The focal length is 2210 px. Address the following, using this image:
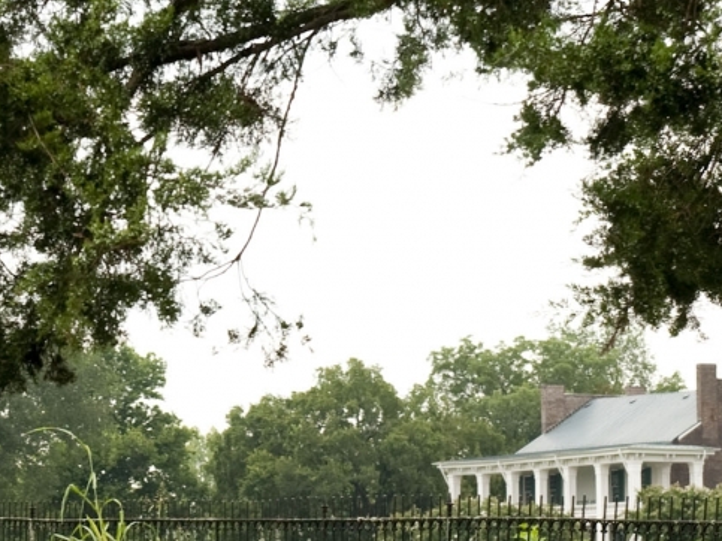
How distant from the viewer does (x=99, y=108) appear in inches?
409

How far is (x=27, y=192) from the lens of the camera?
10276 mm

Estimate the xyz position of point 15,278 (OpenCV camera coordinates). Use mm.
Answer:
(-1821, 43, 11595)

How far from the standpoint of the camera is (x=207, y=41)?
11767 mm

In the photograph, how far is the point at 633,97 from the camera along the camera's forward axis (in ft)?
30.3

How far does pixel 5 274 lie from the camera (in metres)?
11.8

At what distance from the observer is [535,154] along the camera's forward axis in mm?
12175

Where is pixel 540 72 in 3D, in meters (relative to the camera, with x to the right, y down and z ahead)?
(0.74, -0.83, 9.43)

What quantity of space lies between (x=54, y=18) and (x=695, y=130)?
11.9 feet

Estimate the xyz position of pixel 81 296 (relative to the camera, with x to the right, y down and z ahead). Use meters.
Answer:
(-1.28, 0.12, 10.09)

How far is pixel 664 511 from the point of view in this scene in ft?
81.2

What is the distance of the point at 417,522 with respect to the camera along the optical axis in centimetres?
2285

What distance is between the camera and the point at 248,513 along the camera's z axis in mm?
25875
